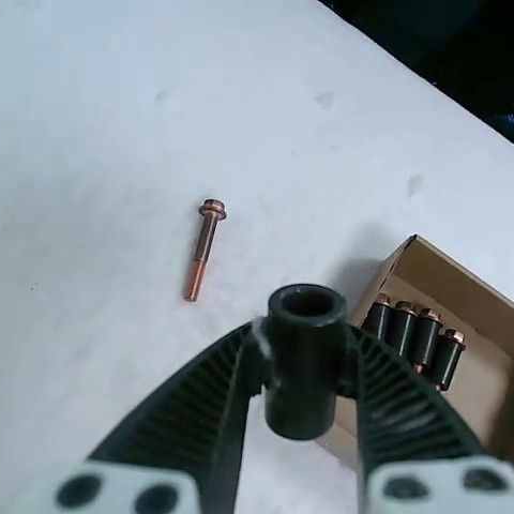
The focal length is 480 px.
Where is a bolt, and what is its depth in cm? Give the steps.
Pixel: (212, 209)
Edges: (197, 299), (215, 200)
Span in pixels = √((215 − 197)² + (299 − 200)²) = 101 px
Real span ≈ 7.5 cm
Distance = focal length × real span ÷ span in pixels = 480 × 7.5 ÷ 101 = 35.6 cm
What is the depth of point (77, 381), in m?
0.296
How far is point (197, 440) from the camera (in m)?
0.086
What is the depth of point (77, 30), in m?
0.388
